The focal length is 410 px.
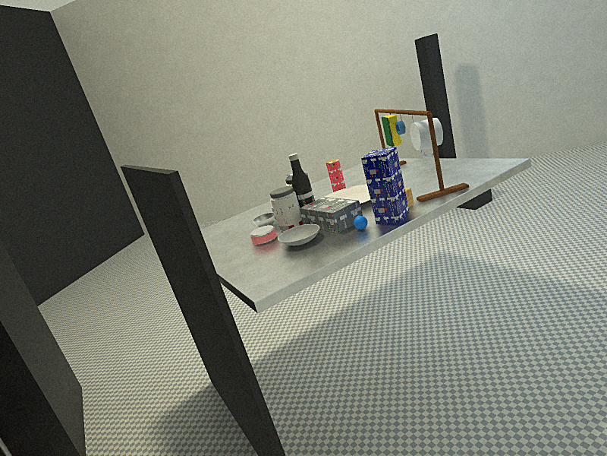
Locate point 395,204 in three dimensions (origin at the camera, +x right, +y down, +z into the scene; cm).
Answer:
(25.6, -6.4, 112.7)

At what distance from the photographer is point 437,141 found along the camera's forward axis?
1.326m

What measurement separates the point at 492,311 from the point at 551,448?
0.689 metres

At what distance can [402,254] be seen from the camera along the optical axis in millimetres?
2498

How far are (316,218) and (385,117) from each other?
51.8 cm

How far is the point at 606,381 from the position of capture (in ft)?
4.193

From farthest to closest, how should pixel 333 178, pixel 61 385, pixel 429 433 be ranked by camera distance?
1. pixel 61 385
2. pixel 333 178
3. pixel 429 433

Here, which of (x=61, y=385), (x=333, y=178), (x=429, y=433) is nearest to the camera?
(x=429, y=433)

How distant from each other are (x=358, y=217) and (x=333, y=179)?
0.449 m

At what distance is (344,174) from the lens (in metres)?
1.908

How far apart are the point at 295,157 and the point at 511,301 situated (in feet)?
3.885

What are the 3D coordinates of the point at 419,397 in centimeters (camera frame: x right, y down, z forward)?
(40.6, 59.2, 142.3)

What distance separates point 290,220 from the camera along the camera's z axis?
1319mm

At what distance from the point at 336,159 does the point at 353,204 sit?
1.294 feet

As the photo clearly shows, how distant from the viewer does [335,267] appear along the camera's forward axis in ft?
3.378

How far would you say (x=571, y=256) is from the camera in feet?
6.495

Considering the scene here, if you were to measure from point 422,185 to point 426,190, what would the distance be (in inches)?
2.46

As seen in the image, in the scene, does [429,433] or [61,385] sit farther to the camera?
[61,385]

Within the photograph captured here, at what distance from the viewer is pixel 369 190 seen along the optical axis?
1151 mm

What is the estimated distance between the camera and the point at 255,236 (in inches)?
50.66

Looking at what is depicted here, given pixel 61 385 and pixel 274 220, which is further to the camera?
pixel 61 385

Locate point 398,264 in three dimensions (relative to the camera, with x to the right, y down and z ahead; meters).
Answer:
(0.561, 0.217, 2.390)
